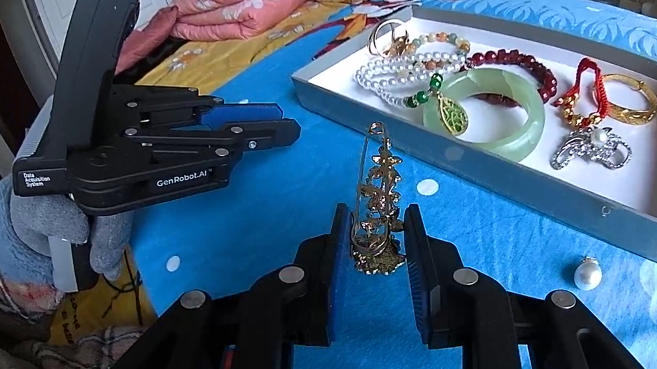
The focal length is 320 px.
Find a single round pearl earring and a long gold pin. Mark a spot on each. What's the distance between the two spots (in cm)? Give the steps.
Single round pearl earring: at (588, 274), depth ≈ 11.0 cm
Long gold pin: at (377, 188), depth ≈ 13.3 cm
Difference across the image ≈ 10.2 cm
Depth difference = 13.3 − 11.0 = 2.3 cm
Total distance = √(difference across the image² + depth difference²) = √(10.2² + 2.3²) = 10.5 cm
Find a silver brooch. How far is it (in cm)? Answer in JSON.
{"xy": [591, 149], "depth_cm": 16.2}
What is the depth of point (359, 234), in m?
0.118
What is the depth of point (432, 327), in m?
0.067
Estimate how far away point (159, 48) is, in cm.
108.0
